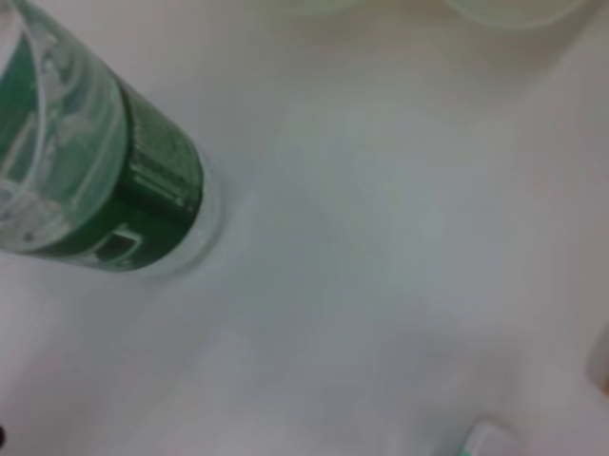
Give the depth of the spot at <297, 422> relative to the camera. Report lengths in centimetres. About 20.7 centimetres.
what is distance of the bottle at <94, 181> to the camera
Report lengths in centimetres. About 14.1 centimetres.
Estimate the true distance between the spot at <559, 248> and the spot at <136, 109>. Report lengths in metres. About 0.146 metres.
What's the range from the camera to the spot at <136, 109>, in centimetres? About 15.7 centimetres.
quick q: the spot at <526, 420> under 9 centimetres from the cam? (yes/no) No.
